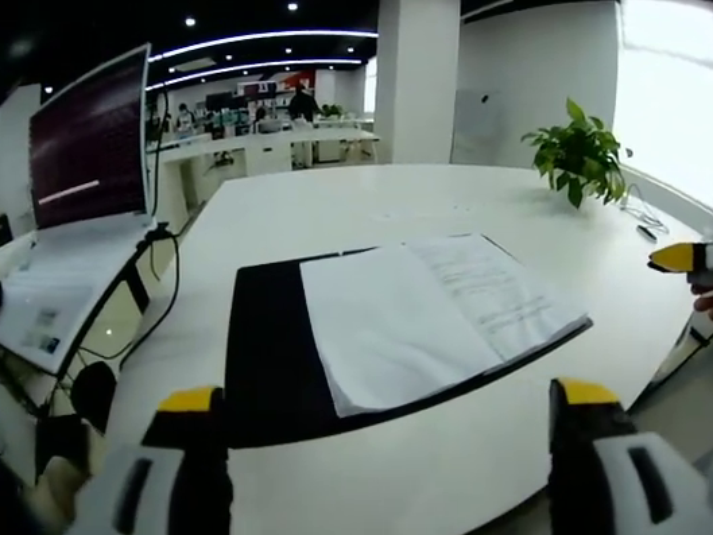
camera to pixel 318,39 distance pls
A: 468 centimeters
B: 229 centimeters
A

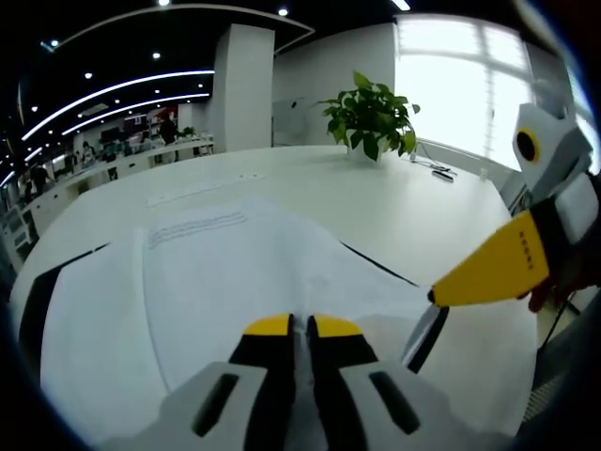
camera to pixel 408,225 distance pls
A: 10 centimeters
B: 26 centimeters
C: 16 centimeters
B

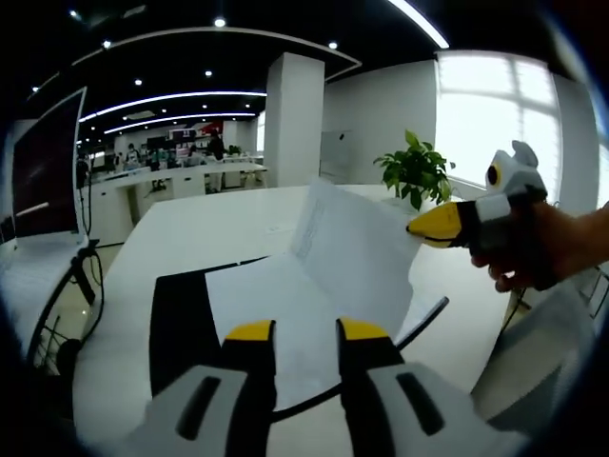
camera to pixel 135,258 distance pls
A: 25 centimeters
B: 37 centimeters
B

